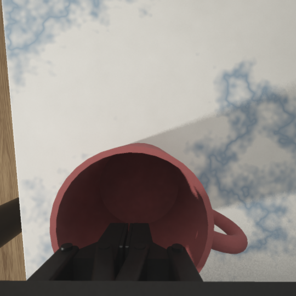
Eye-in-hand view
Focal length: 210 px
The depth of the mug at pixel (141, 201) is 19.9 cm.
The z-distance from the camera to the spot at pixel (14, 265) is 112.2 cm.
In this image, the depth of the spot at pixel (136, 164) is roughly 19.8 cm.
